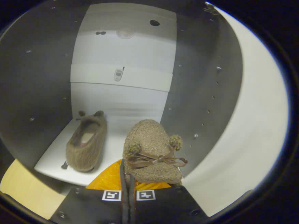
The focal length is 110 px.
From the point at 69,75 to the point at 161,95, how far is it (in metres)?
0.324

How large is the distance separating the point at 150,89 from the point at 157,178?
0.330 metres

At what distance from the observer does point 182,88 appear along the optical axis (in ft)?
0.957

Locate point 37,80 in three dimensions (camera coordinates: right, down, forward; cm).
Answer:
(-22.0, -8.1, 13.1)

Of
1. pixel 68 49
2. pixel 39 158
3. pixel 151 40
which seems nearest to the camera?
pixel 39 158

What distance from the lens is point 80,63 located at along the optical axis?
0.279 m

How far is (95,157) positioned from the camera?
0.565 feet

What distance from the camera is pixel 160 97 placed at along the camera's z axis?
15.60 inches

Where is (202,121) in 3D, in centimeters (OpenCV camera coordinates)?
(10.2, 1.8, 19.8)

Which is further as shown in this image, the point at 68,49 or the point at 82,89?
the point at 82,89

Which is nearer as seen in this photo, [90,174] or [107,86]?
[90,174]

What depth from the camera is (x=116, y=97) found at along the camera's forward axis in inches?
14.34

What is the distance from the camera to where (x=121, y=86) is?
35.1cm

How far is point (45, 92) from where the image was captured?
169 mm

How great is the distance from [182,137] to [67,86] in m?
0.377

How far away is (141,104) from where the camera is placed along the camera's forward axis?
39.5 centimetres

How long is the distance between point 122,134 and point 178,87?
0.241 meters
